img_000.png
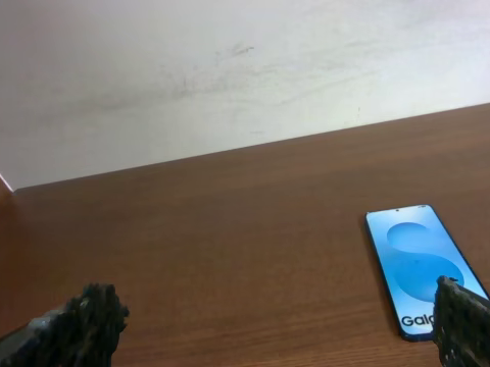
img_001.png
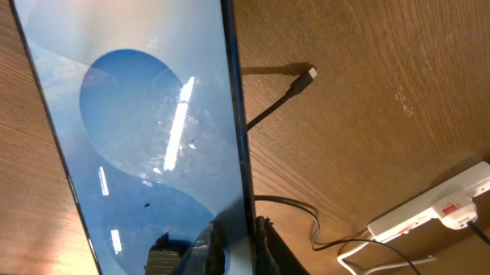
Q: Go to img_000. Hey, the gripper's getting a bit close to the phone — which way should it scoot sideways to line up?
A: right
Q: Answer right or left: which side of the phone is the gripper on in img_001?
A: right
